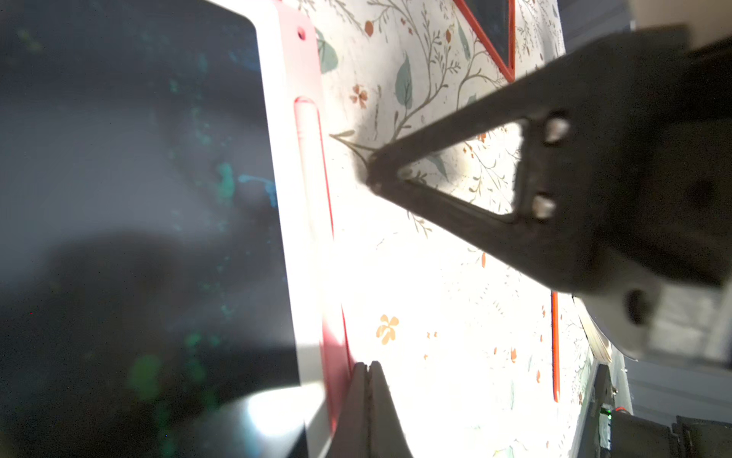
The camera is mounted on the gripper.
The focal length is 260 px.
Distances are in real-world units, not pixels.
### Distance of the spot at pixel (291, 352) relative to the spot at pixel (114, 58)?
8.9 centimetres

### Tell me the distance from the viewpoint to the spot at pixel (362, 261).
11.1 centimetres

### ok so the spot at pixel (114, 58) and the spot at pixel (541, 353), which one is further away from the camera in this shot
The spot at pixel (541, 353)

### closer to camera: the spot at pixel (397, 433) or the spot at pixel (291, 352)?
The spot at pixel (397, 433)

